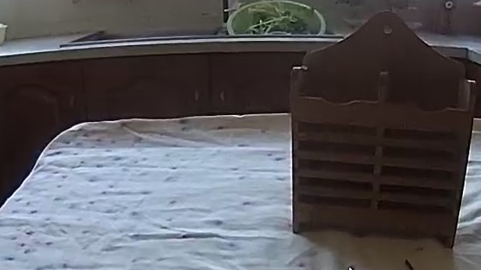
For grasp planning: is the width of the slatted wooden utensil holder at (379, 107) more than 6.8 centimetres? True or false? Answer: true
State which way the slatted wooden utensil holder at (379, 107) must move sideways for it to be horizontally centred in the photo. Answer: left
